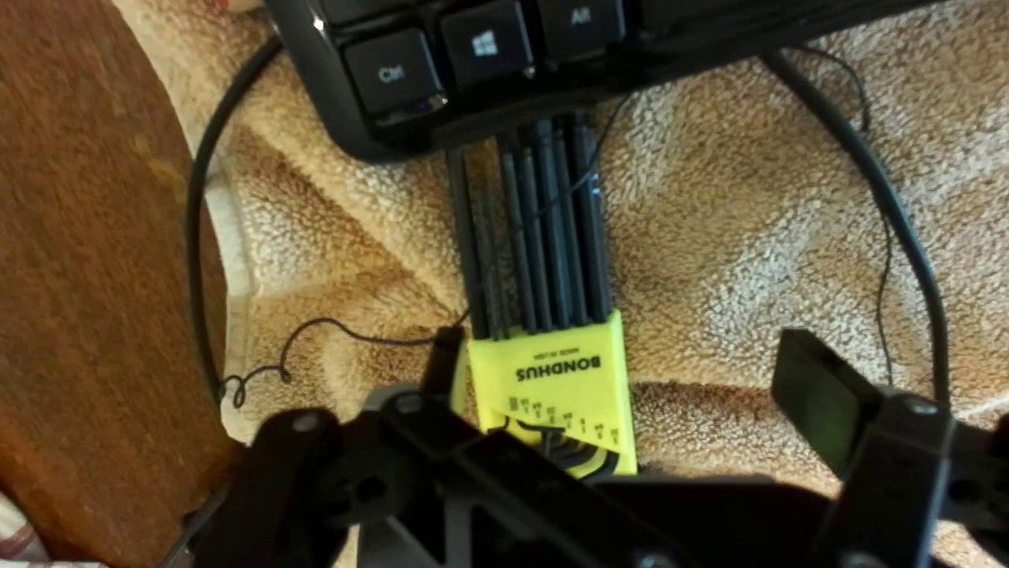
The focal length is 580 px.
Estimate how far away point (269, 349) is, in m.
0.20
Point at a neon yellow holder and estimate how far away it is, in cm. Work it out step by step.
Location: (569, 395)
Edge pixels: (478, 407), (628, 391)
Size in pixels = sqrt((628 - 478)^2 + (407 - 391)^2) = 151 px
Physical size: about 4.7 cm
Depth = focal length * physical size / size in pixels = 580 * 4.7 / 151 = 18.1 cm
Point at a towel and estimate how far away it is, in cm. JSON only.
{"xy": [747, 245], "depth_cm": 19.3}
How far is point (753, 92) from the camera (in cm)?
17.4
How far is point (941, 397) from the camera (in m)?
0.23
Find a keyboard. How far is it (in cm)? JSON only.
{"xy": [432, 73], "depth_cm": 14.3}
